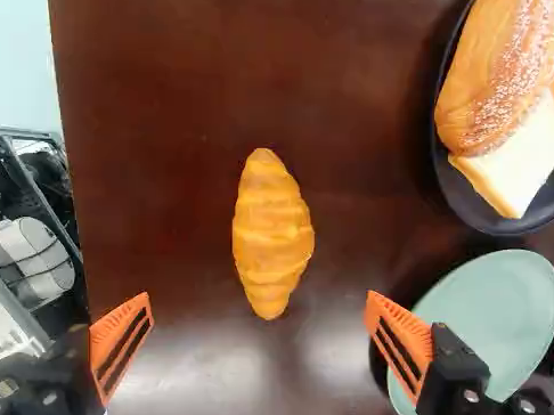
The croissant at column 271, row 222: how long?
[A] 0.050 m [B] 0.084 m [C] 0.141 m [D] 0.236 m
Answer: [C]
